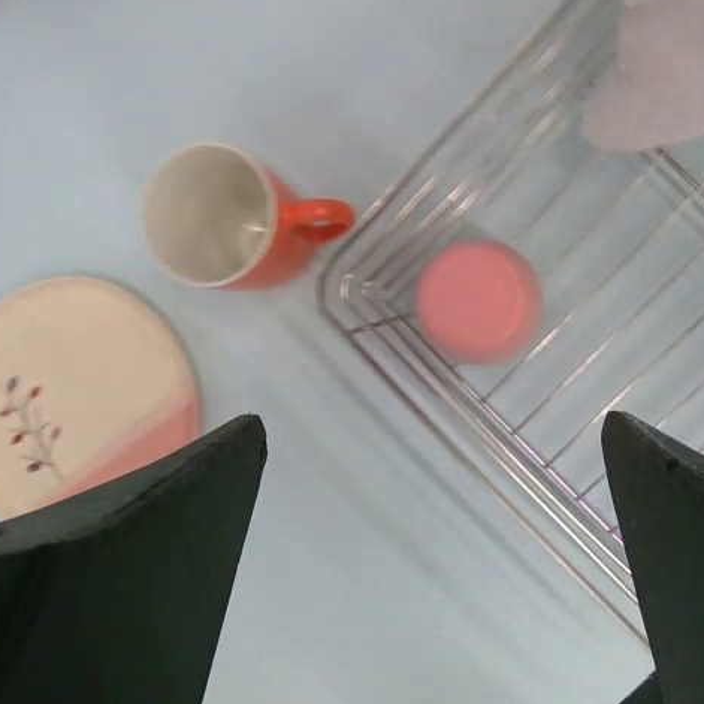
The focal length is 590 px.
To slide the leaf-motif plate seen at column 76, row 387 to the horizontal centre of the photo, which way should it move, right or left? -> right
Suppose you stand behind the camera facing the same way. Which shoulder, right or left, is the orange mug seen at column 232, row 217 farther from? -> right
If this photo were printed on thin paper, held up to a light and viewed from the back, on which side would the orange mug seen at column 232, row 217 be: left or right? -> right
